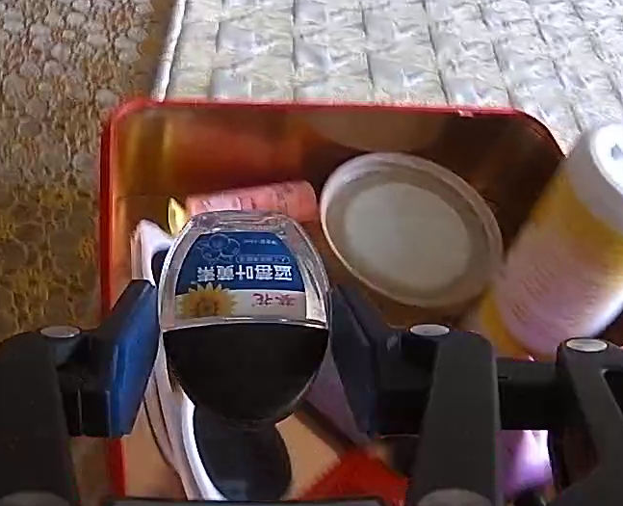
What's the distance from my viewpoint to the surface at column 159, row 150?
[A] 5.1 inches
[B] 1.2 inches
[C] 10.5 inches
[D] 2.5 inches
C

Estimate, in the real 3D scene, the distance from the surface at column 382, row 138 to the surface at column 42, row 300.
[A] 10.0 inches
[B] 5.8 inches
B

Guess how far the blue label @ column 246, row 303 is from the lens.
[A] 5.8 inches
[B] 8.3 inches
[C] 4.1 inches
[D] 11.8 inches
A

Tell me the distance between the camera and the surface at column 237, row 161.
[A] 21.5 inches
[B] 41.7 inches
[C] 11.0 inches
C

